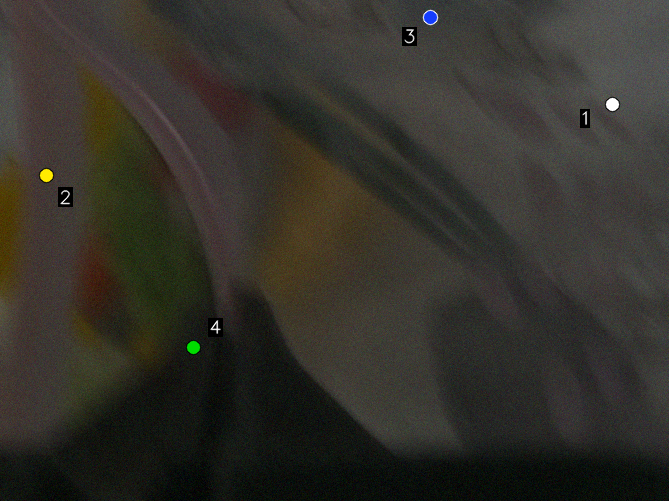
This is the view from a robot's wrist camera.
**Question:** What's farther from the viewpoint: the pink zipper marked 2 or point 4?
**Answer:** The pink zipper marked 2 is further.

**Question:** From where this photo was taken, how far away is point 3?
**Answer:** Roughly 19.8 inches from the viewpoint.

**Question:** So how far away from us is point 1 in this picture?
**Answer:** I'd estimate 18.5 inches.

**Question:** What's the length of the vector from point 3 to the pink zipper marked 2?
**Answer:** About 15.0 inches apart.

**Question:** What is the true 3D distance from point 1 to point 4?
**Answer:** Looks like 16.2 inches.

